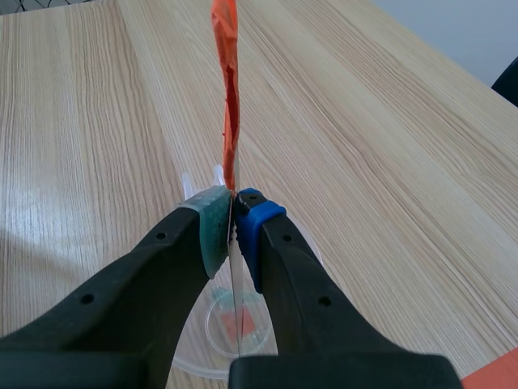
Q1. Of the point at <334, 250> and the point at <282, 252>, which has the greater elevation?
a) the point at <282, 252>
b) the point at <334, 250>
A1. a

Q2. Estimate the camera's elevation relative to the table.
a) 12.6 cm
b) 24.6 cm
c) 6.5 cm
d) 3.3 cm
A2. b

